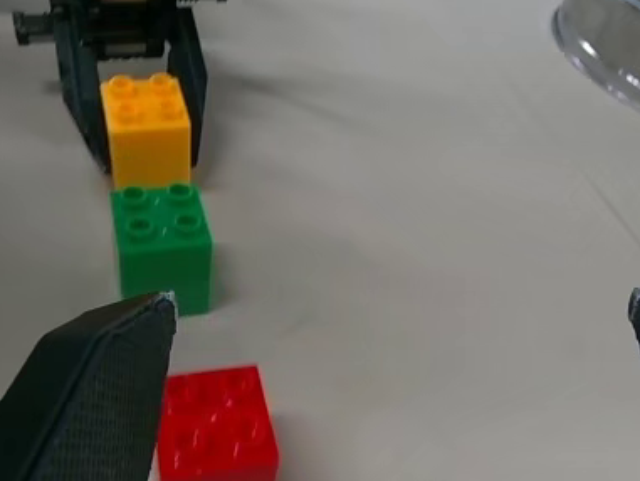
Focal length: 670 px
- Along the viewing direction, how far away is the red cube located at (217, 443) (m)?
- About 0.167 m
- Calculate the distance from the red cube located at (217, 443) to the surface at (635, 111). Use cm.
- About 37.6 cm
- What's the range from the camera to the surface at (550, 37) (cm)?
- About 48.3 cm
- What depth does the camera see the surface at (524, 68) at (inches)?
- About 17.3 in
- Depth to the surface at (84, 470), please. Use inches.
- About 2.7 in
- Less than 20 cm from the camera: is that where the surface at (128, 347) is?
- Yes
